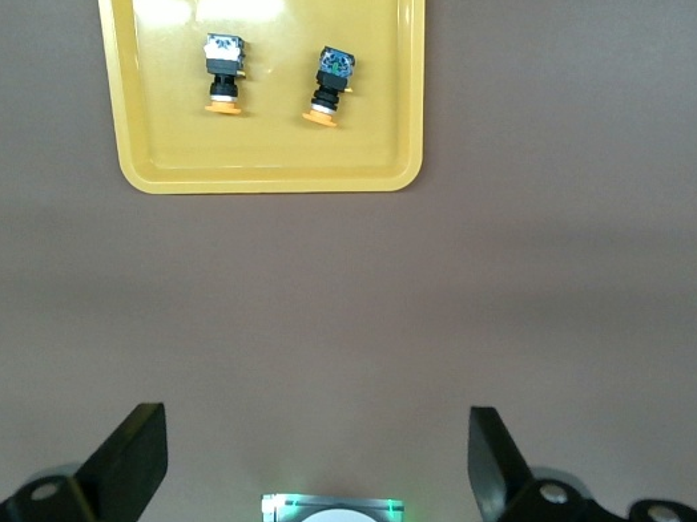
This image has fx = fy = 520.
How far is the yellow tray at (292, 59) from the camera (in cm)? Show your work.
Real span ≈ 33.4 cm
Edges: (106, 62), (422, 58)
Span in pixels = √((422 − 106)² + (62 − 58)²) = 316 px
Distance = focal length × real span / span in pixels = 520 × 33.4 / 316 = 55.0 cm
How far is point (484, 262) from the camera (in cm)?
61.4
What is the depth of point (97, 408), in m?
0.677
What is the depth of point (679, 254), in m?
0.607
